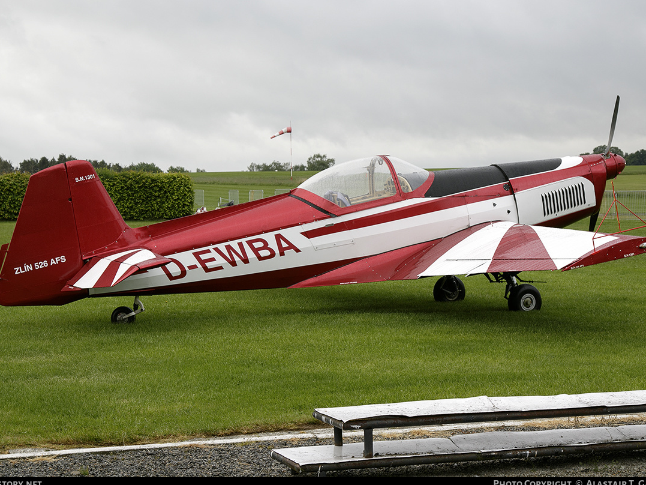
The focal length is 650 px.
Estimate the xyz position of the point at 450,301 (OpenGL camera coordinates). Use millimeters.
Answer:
(2333, -1084, -11896)

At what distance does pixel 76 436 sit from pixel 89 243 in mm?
4503

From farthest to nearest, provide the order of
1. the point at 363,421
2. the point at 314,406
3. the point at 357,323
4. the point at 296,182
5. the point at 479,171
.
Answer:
the point at 296,182
the point at 479,171
the point at 357,323
the point at 314,406
the point at 363,421

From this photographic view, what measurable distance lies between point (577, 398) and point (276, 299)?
832 centimetres

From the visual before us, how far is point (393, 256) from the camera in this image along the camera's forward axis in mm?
10585

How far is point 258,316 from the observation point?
1065 cm

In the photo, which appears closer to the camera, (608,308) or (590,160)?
(608,308)

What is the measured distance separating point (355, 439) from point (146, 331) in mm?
5149

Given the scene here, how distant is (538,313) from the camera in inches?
409

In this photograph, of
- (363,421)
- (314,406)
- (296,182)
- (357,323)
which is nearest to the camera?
(363,421)

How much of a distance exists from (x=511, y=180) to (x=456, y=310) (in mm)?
2624

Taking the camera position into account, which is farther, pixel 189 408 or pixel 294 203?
pixel 294 203

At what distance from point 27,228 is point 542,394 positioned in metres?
6.91

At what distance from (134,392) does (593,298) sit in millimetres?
8692

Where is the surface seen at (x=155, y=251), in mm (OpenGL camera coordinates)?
(-2401, -125, -9337)

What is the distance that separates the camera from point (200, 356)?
7.79 meters

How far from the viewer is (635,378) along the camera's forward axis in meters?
6.46

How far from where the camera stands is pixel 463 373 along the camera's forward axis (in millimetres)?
6721

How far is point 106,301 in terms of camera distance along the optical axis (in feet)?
40.7

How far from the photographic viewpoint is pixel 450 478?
167 inches

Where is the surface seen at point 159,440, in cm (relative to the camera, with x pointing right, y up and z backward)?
(-128, -155, -509)

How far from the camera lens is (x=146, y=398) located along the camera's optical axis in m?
6.16

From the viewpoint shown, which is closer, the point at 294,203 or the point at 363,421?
the point at 363,421
